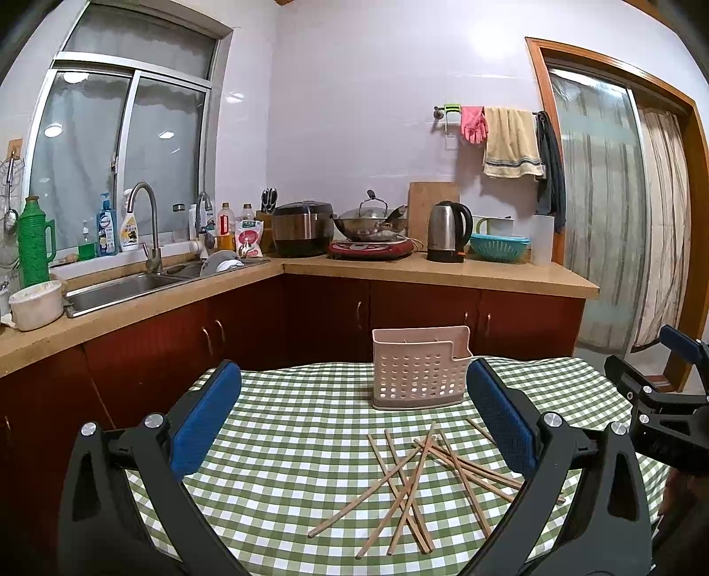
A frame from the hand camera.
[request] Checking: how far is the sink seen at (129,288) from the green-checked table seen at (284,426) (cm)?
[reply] 72.5
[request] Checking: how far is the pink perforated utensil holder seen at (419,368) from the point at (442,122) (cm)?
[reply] 123.8
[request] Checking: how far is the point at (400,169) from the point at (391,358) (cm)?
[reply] 112.9
